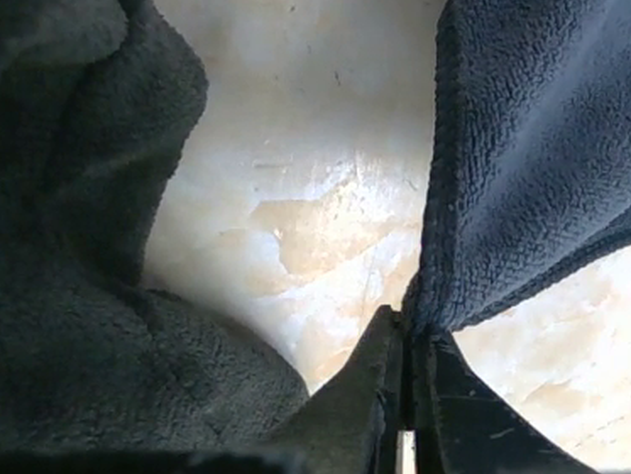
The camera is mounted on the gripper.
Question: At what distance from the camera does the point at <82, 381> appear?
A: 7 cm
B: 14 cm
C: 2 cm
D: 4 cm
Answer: B

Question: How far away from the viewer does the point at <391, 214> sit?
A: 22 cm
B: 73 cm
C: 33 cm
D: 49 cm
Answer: A

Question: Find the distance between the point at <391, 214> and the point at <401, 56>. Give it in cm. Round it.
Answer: 5 cm

